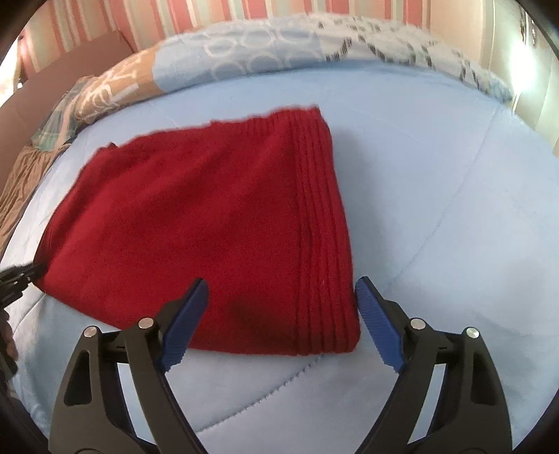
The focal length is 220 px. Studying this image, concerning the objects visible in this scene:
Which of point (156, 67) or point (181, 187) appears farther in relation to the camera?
point (156, 67)

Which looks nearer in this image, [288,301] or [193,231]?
[288,301]

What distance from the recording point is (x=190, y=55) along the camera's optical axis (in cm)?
44.1

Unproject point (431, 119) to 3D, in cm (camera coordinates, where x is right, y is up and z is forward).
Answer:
(26.6, 18.2, 27.6)

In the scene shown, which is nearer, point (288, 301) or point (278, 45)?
point (288, 301)

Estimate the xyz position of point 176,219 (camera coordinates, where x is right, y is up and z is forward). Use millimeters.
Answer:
(-88, 4, 170)

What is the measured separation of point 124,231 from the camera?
0.164m

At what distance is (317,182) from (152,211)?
14.9 centimetres

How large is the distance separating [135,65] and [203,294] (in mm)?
824

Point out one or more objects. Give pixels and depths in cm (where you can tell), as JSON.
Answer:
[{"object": "pink striped wall", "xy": [210, 14]}, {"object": "folded red knit garment", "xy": [210, 216], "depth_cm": 16.6}]

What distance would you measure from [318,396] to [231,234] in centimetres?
13.3

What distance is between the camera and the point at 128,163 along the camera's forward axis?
22.8 centimetres

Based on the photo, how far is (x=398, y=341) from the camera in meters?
0.062

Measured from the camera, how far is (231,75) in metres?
0.480

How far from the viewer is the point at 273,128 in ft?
0.691

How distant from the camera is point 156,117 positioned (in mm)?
411

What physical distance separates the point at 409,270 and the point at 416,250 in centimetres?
2.2

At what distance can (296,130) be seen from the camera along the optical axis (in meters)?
0.200
